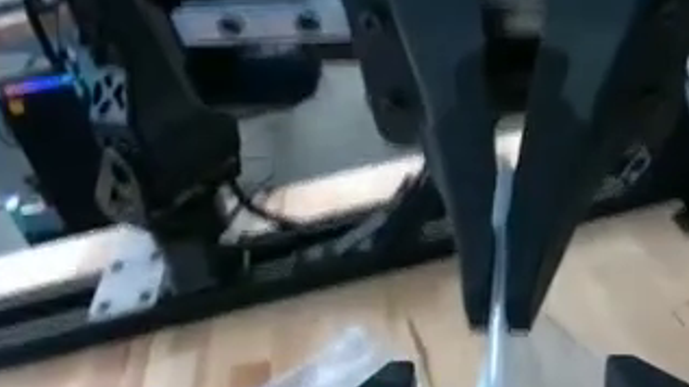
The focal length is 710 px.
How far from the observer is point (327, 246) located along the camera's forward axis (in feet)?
1.767

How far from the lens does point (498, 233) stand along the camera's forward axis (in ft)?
0.403

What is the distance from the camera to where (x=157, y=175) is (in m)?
0.476

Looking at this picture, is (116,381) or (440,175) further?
(116,381)

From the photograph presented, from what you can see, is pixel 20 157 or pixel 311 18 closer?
pixel 311 18

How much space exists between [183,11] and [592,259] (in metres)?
0.371

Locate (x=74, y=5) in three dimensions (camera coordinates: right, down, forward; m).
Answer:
(-0.154, -0.108, 0.448)

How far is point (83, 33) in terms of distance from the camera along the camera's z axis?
45.5 centimetres

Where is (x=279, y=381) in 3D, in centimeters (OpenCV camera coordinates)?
(-4.0, 11.9, 44.6)

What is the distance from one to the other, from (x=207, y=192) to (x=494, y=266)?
0.403m

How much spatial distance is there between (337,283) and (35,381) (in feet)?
0.727

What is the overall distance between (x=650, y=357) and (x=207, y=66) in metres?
0.307

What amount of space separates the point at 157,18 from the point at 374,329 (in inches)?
12.65

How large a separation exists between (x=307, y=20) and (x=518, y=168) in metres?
0.078

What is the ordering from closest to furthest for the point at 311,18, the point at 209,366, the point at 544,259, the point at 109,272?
the point at 544,259
the point at 311,18
the point at 209,366
the point at 109,272

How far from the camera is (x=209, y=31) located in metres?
0.188

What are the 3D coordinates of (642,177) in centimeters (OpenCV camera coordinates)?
(22.5, -1.3, 51.0)

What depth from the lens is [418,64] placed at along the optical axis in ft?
0.457

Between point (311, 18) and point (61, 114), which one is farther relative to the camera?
point (61, 114)

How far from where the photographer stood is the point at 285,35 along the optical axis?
18.4 centimetres

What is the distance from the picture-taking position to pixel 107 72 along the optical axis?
459 millimetres

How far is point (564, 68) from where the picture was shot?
0.434 ft

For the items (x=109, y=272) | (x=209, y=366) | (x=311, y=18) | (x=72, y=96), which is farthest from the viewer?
(x=72, y=96)
